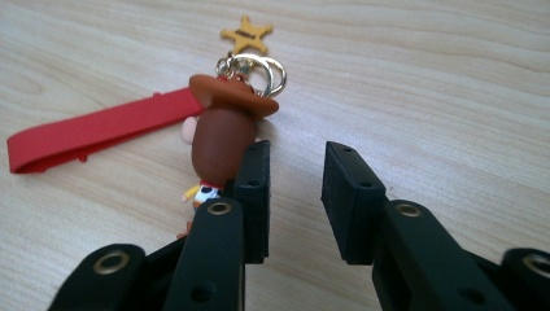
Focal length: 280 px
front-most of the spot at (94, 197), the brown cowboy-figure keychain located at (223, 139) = brown cowboy-figure keychain located at (223, 139)
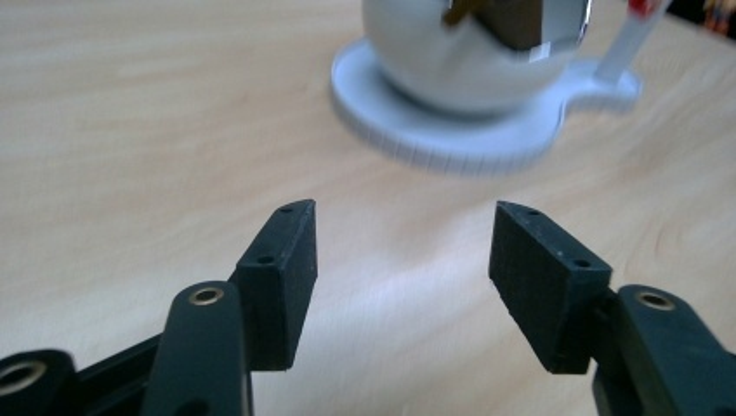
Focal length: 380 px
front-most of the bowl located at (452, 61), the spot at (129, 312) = spot at (129, 312)
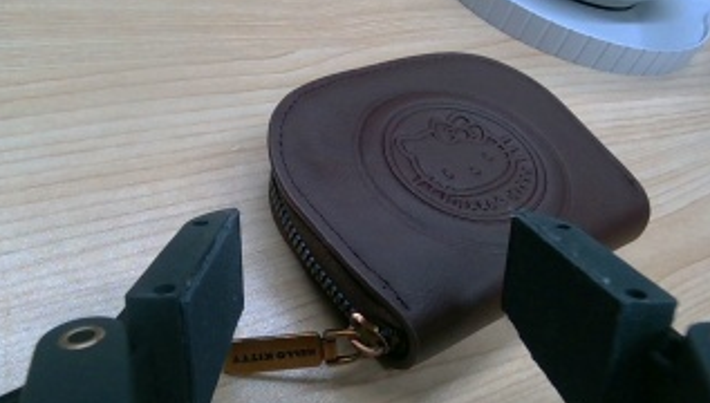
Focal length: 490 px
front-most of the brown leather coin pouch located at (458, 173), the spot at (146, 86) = brown leather coin pouch located at (458, 173)
